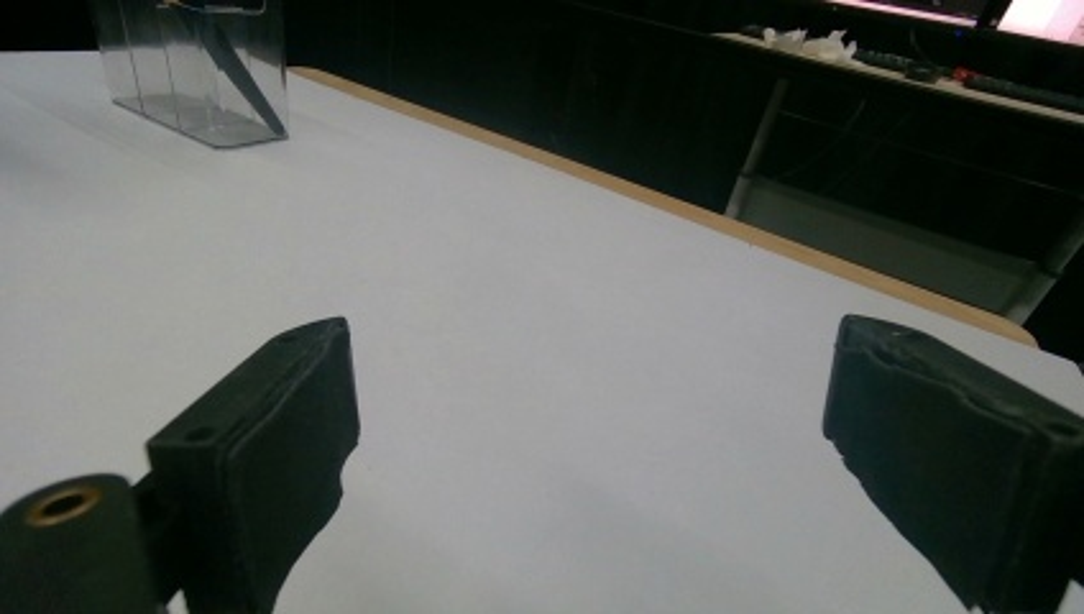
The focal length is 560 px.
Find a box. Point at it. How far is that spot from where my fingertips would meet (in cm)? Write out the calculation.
Where the fingertips would meet: pixel (584, 339), depth ~ 11.2 cm
Box: pixel (193, 70), depth ~ 35.5 cm
Ahead = object depth - fingertip depth = 35.5 - 11.2 = 24.3 cm
Right of the fingertips ~ -23.3 cm
Down from the fingertips ~ -15.9 cm
Distance = sqrt(ahead**2 + right**2 + down**2) = sqrt(24.3**2 + (-23.3)**2 + (-15.9)**2) = 37.2 cm
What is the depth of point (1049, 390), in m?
0.304
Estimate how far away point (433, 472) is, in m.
0.184
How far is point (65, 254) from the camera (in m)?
0.245
